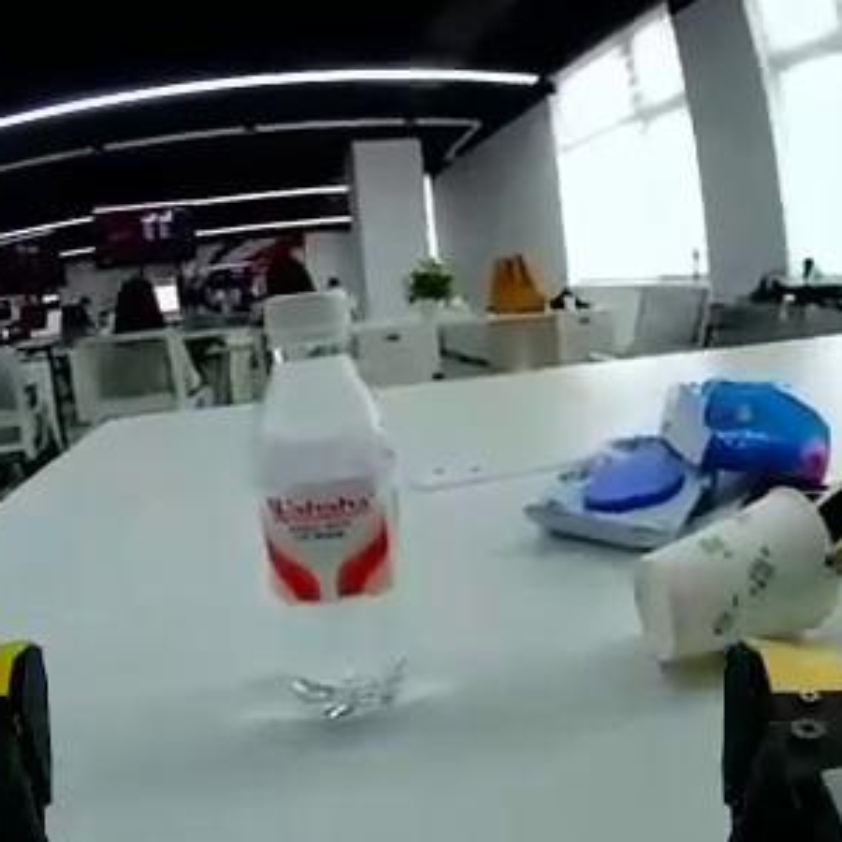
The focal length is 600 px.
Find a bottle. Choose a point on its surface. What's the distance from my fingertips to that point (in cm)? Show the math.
Where the fingertips would meet: at (388, 608), depth ≈ 12.4 cm
Bottle: at (326, 464), depth ≈ 20.9 cm
Ahead = object depth - fingertip depth = 20.9 - 12.4 = 8.5 cm
Right of the fingertips ≈ -2.3 cm
Down from the fingertips ≈ -2.0 cm
Straight-line distance = √(ahead² + right² + down²) = √(8.5² + (-2.3)² + (-2.0)²) = 9.0 cm
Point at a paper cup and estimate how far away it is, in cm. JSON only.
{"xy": [750, 576], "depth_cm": 21.6}
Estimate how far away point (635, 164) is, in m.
3.711
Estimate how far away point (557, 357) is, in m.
3.398
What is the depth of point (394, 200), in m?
5.490
